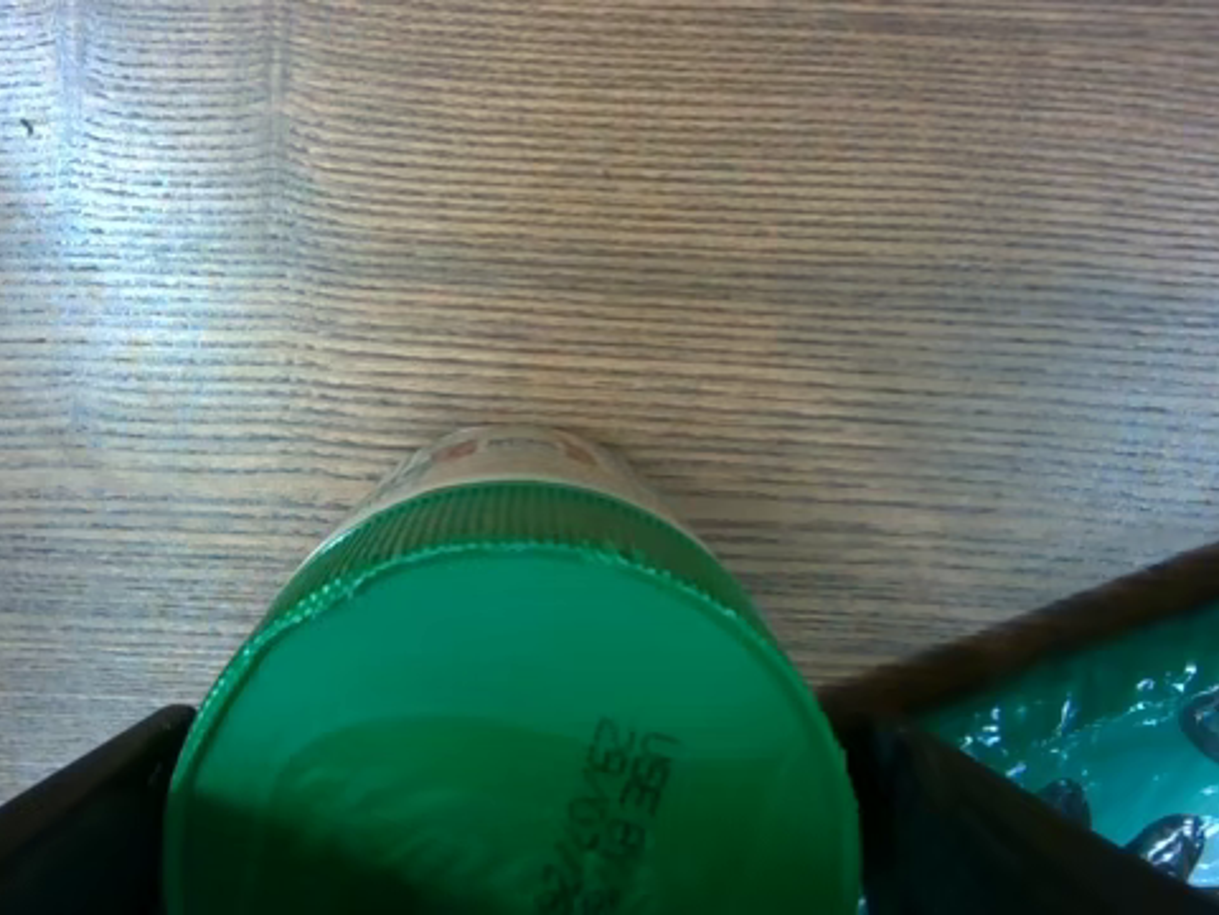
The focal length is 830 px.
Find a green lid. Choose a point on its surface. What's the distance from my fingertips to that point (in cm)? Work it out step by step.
Where the fingertips would meet: at (527, 750), depth ≈ 9.5 cm
Green lid: at (514, 735), depth ≈ 7.5 cm
Forward = object depth - fingertip depth = 7.5 - 9.5 = -2.0 cm
Right of the fingertips ≈ -0.1 cm
Down from the fingertips ≈ -0.9 cm
Straight-line distance = sqrt(forward^2 + right^2 + down^2) = sqrt((-2.0)^2 + (-0.1)^2 + (-0.9)^2) = 2.2 cm
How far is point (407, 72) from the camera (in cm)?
14.7
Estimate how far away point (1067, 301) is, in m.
0.153
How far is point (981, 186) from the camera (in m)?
0.150
